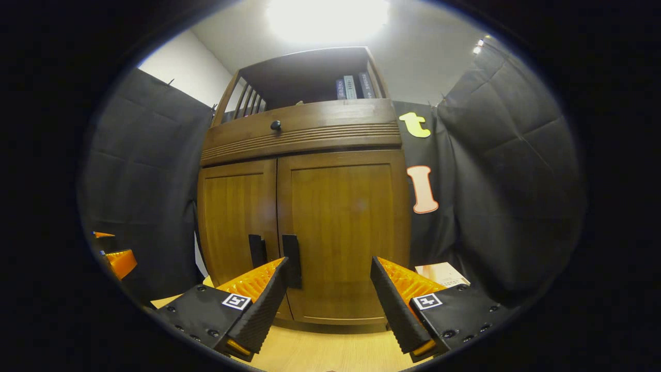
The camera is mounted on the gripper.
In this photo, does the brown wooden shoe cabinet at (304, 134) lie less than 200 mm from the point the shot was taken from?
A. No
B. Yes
A.
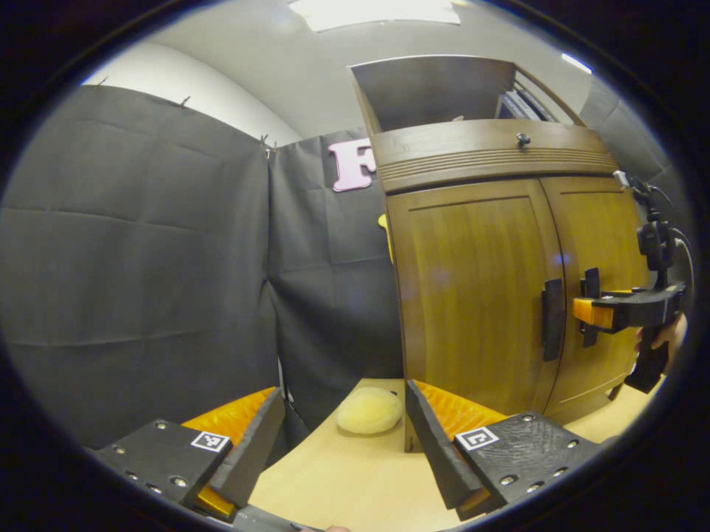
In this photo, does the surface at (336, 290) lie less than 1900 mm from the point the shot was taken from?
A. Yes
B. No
A.
